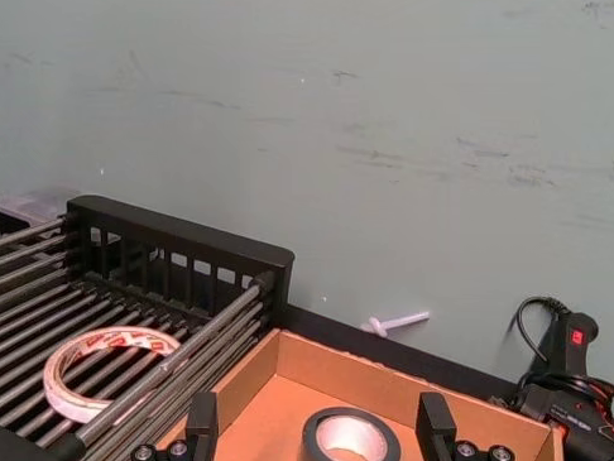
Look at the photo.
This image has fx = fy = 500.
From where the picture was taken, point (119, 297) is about 434 millimetres away.
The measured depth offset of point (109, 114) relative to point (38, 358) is 195 millimetres.
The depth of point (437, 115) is 393 millimetres.
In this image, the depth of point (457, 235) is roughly 411 millimetres.
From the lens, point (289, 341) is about 369 millimetres away.
